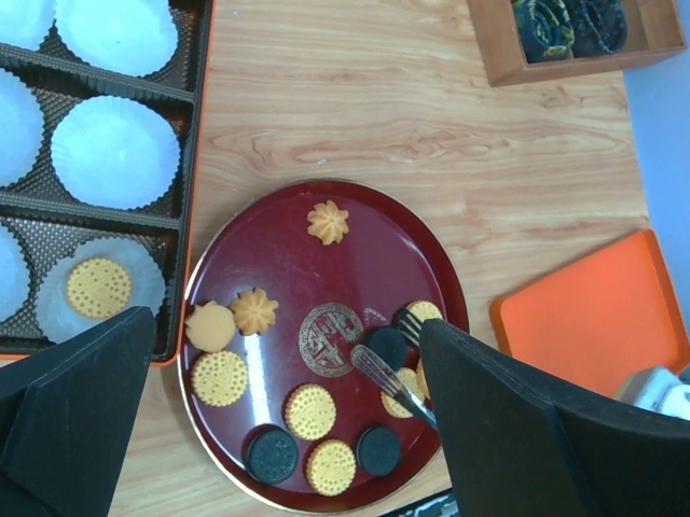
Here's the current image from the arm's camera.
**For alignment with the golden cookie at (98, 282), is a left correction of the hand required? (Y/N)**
Y

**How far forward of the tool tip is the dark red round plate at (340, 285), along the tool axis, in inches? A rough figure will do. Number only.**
8

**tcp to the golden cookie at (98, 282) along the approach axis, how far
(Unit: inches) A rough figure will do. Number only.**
5

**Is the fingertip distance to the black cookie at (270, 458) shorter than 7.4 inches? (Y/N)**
N

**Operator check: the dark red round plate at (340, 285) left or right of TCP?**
right

